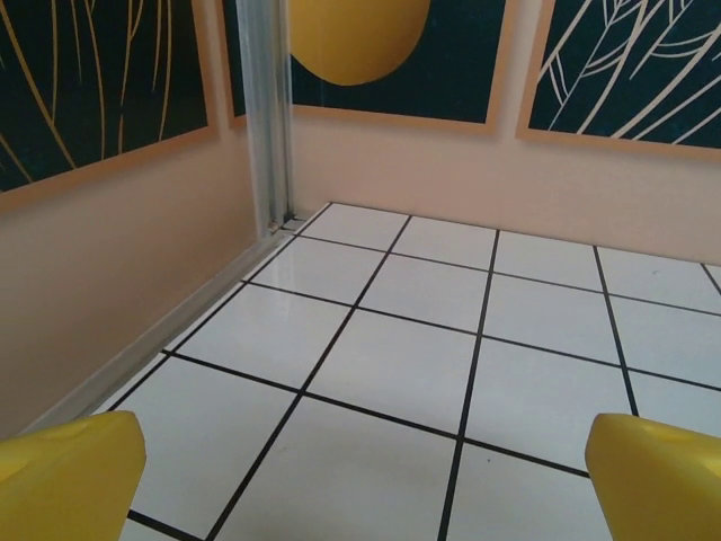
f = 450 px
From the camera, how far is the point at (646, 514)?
I'd say 7.5 cm.

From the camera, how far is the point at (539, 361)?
I'd say 31.2 cm.

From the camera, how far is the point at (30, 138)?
I'd say 27.5 cm.

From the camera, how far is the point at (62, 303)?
I'd say 31.3 cm.

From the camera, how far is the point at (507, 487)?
I'd say 22.8 cm.

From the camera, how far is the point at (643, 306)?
I'd say 37.5 cm.

